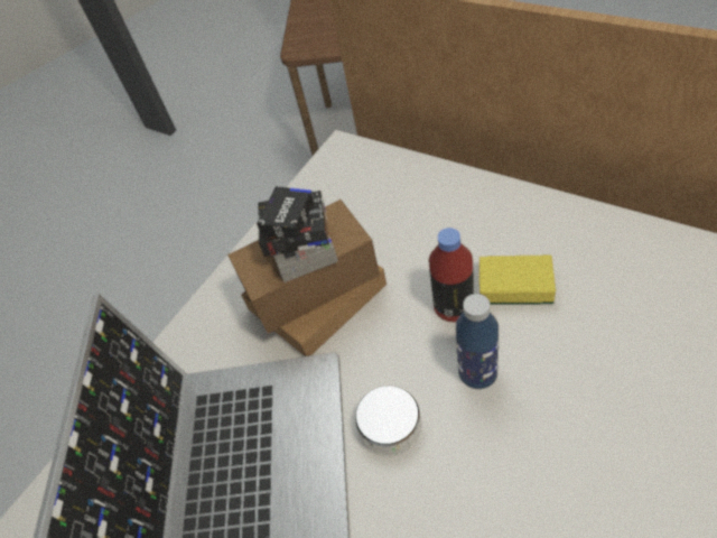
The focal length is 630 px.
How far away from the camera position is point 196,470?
2.710 ft

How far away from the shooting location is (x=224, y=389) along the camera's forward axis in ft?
2.943

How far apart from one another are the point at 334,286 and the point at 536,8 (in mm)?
504

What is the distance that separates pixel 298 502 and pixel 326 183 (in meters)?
0.580

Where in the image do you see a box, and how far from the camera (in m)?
(286, 212), 0.818 m

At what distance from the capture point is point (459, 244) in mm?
820

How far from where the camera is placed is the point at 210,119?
243.2 cm

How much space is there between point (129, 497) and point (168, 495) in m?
0.084

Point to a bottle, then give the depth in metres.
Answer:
[450, 275], 0.835 metres

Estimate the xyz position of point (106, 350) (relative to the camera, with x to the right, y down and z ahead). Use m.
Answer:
(-0.302, 0.097, 0.754)

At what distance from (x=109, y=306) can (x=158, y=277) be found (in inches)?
47.87

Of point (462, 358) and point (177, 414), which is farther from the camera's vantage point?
point (177, 414)

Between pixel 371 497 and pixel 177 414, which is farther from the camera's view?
pixel 177 414

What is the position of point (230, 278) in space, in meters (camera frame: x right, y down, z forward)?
(-0.212, 0.016, 1.042)

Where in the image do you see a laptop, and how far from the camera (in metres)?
(195, 445), 0.849 metres

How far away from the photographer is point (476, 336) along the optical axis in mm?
756

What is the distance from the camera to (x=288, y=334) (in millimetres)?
905

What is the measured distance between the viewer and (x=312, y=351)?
918 millimetres

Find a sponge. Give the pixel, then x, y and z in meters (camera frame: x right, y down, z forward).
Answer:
(518, 279), at (0.231, 0.015, 0.910)

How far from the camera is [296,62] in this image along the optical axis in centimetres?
176.8

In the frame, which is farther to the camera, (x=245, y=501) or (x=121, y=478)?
(x=245, y=501)
